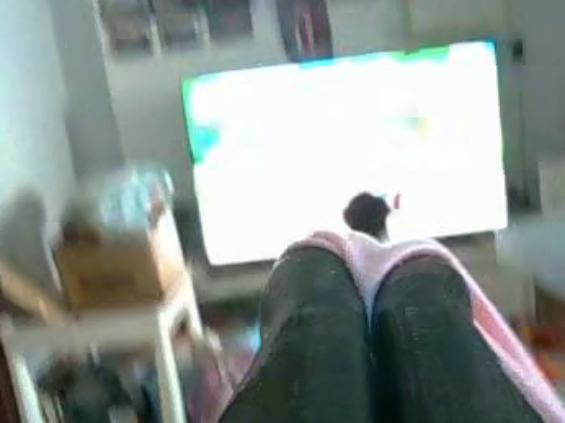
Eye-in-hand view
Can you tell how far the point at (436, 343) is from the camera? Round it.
3 inches
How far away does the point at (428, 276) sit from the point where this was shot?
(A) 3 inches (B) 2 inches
A
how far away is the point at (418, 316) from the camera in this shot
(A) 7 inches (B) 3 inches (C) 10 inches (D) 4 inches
B
